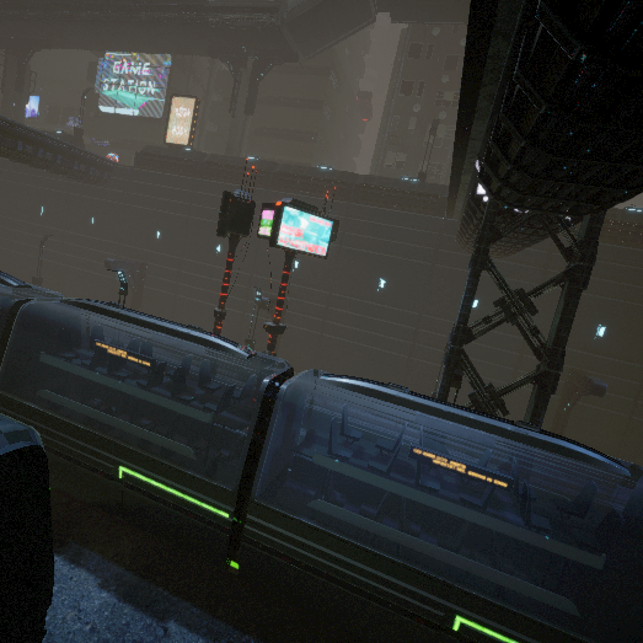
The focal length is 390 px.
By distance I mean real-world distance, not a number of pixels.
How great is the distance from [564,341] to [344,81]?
38804 millimetres

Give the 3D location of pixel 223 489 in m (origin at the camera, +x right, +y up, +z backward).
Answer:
(-2.29, -3.89, -9.11)

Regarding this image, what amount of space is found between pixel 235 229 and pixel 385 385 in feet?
26.2

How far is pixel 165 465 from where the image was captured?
9.52 meters

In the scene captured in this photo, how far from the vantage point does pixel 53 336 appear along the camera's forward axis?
1223cm

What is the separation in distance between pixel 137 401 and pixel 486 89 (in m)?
12.5

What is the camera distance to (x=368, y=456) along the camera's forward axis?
995 centimetres

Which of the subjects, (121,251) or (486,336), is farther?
(121,251)

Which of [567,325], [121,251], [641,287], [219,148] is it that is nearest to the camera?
[567,325]

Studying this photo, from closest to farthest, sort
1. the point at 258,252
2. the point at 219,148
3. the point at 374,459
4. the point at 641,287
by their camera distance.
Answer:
1. the point at 374,459
2. the point at 641,287
3. the point at 258,252
4. the point at 219,148

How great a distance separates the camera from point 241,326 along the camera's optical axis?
2861 cm

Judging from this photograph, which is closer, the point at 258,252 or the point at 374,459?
the point at 374,459

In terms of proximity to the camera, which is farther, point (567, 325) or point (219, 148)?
point (219, 148)

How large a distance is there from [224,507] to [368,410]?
14.8 metres

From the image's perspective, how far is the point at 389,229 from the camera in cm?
2498

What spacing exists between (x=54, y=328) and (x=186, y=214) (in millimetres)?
18853

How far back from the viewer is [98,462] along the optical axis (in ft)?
33.3

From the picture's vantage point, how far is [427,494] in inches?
319

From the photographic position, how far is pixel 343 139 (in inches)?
1806

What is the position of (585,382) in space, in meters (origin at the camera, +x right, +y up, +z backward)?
(13.21, -3.05, -20.34)

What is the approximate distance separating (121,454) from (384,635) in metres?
7.35

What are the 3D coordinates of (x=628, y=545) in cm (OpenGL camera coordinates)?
(649, -473, -871)

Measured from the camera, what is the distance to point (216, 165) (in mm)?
28608
